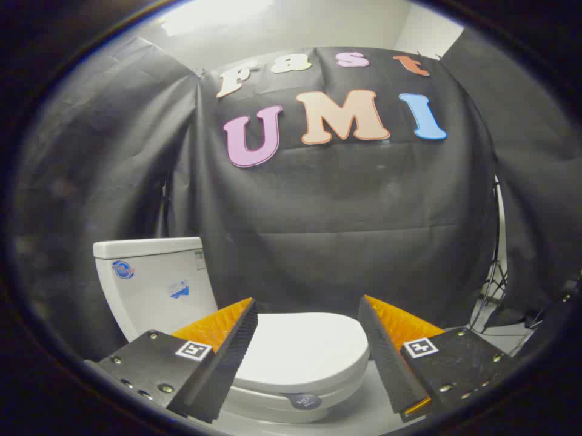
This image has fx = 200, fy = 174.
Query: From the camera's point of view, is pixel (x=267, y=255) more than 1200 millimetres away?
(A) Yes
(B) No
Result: (B) No
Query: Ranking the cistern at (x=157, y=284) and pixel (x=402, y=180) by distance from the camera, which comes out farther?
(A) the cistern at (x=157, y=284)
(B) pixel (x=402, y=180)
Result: (B) pixel (x=402, y=180)
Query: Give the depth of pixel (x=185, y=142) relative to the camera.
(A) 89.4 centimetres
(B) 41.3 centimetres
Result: (A) 89.4 centimetres
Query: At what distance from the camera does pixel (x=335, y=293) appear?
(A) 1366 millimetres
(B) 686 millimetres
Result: (B) 686 millimetres
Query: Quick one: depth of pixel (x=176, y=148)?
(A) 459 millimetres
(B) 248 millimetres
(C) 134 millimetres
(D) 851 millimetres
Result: (D) 851 millimetres
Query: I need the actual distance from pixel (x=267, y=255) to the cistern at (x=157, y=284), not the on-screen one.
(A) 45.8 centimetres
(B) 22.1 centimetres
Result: (A) 45.8 centimetres
